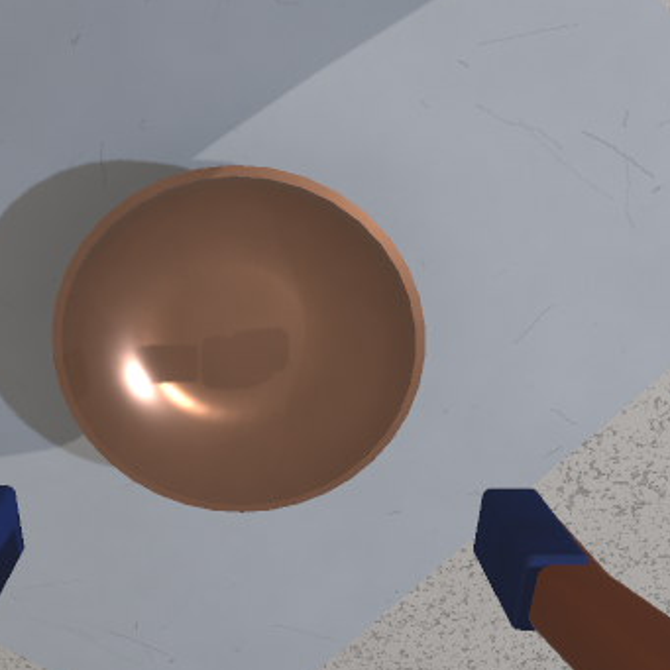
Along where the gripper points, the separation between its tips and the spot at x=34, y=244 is 11.2 centimetres.
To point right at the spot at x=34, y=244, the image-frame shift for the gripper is up.
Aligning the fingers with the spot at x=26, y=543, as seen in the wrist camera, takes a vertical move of 9.7 centimetres down.
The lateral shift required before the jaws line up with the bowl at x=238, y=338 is 0.4 centimetres left.
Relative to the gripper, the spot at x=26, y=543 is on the left.
